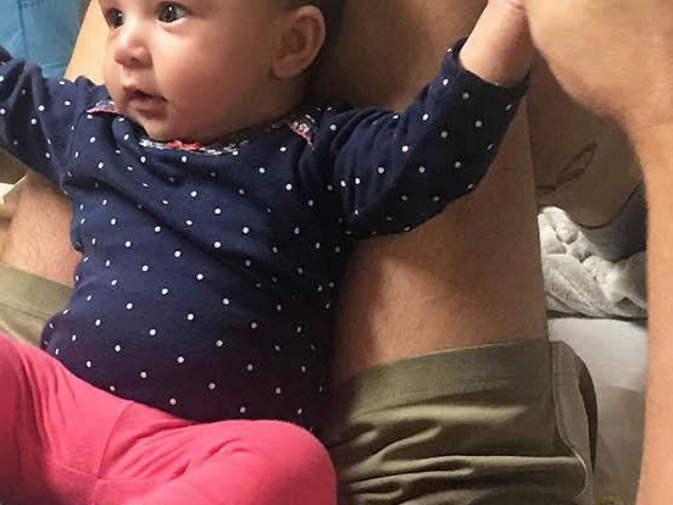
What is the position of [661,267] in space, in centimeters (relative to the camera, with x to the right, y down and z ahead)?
(17, 1, 67)

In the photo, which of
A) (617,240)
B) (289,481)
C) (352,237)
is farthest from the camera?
(617,240)

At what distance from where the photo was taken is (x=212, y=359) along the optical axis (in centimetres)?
92

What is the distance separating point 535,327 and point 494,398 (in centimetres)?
8

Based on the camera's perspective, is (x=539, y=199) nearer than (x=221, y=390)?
No

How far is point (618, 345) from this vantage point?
3.90ft

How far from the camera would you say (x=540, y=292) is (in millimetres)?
947

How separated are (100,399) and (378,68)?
341 millimetres

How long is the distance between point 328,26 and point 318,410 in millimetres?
313

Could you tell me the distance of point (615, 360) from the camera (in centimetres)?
117

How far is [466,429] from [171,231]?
28 centimetres

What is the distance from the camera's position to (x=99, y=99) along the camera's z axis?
107 cm

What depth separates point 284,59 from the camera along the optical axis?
1008 mm

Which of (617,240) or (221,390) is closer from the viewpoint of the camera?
(221,390)

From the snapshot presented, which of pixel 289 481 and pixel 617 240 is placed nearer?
pixel 289 481

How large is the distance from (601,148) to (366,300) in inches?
11.4

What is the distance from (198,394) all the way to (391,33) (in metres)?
0.32

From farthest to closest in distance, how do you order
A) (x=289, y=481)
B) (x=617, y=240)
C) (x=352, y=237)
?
1. (x=617, y=240)
2. (x=352, y=237)
3. (x=289, y=481)

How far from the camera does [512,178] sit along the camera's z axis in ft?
3.08

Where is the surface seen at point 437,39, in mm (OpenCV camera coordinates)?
(74, -160, 956)

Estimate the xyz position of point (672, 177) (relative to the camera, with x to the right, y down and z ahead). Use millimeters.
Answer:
(172, -38, 668)

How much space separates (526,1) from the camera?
748mm

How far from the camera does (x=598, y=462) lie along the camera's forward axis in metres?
1.12
